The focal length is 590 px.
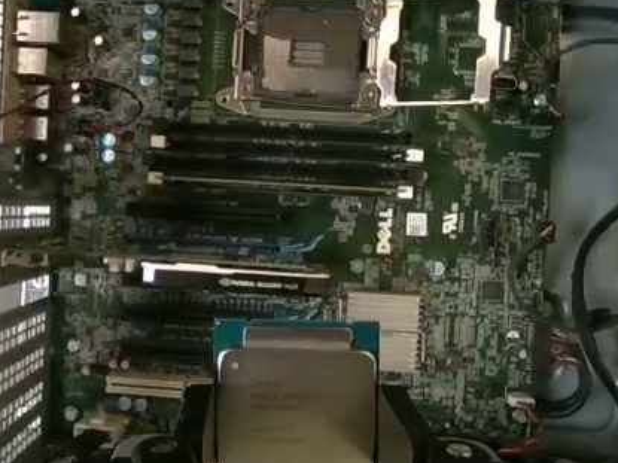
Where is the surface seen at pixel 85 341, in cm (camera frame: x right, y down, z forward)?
(-13.3, 6.6, 34.0)

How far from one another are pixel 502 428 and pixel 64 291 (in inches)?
10.60

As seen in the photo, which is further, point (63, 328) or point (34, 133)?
point (63, 328)

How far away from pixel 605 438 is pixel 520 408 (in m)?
0.06

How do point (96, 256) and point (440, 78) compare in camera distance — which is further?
point (440, 78)

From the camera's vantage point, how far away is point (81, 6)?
0.33 m

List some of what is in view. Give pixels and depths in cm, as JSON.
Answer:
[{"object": "cpu", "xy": [291, 419], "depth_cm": 16.0}]

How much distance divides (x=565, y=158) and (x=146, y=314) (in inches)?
10.48

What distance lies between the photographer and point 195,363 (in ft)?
1.12

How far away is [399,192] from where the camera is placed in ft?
1.08

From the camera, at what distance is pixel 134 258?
0.28 m

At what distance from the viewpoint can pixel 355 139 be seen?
1.114 ft

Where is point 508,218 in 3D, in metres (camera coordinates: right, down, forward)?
(0.114, -0.008, 0.352)

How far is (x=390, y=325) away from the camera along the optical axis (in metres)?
0.34

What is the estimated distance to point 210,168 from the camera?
33.5 centimetres

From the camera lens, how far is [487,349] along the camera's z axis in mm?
353

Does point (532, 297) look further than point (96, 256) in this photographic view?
Yes

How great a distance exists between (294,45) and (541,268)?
7.59 inches
